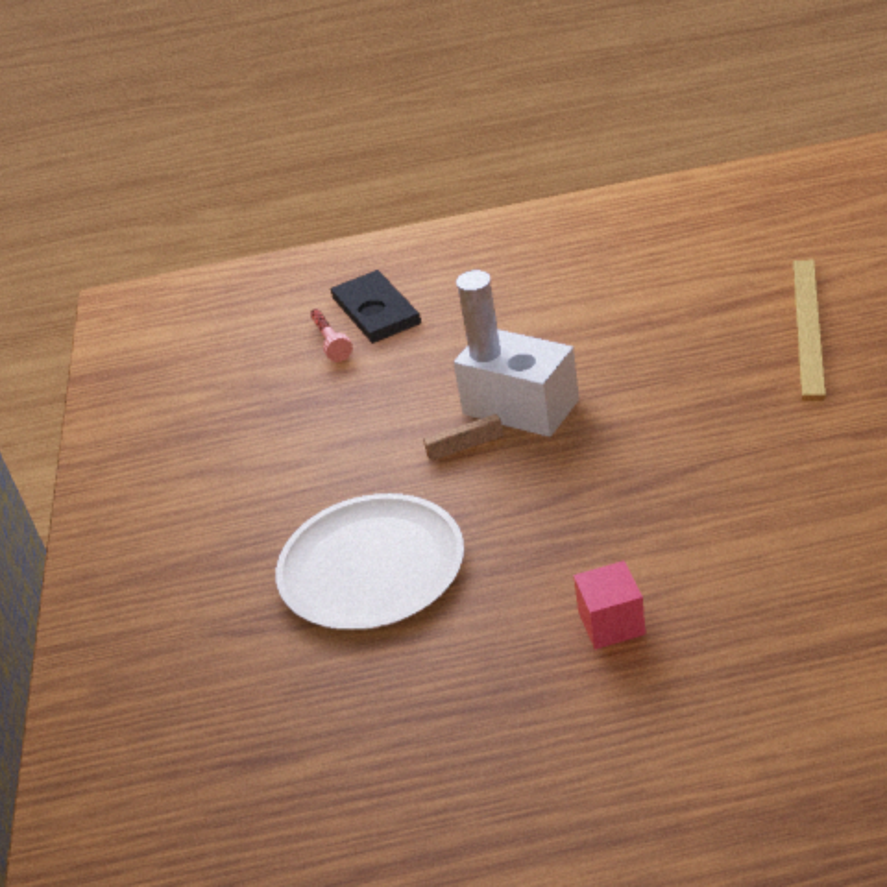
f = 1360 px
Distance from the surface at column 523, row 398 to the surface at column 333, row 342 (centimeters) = 20 centimetres
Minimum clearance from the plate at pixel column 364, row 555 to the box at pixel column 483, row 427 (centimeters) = 5 centimetres
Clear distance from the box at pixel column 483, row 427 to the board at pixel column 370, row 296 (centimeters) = 17 centimetres
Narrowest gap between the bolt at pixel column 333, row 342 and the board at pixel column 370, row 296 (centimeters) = 2 centimetres
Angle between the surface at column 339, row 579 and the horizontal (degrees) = 0°
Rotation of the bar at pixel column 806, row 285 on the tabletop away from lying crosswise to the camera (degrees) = 81°
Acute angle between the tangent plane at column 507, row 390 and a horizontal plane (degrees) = 90°
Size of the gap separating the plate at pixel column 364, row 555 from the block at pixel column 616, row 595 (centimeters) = 9 centimetres
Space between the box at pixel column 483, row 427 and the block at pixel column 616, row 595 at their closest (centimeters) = 20 centimetres
